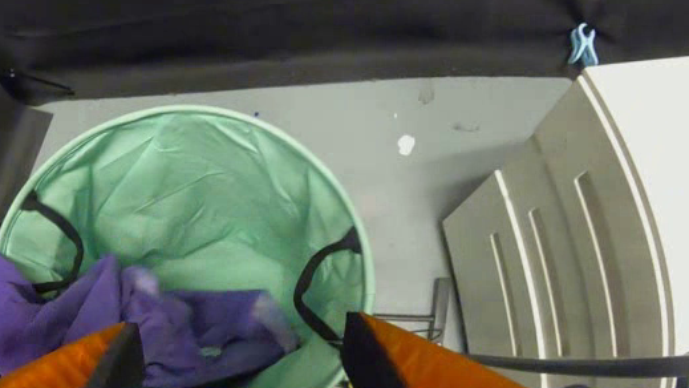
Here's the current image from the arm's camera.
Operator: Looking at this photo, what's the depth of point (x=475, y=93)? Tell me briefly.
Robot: In this image, the depth of point (x=475, y=93) is roughly 907 millimetres.
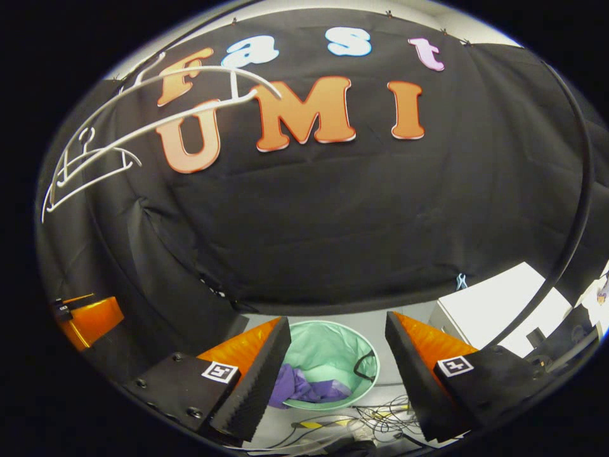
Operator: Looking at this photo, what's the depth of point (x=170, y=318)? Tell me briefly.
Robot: In this image, the depth of point (x=170, y=318) is roughly 765 millimetres.
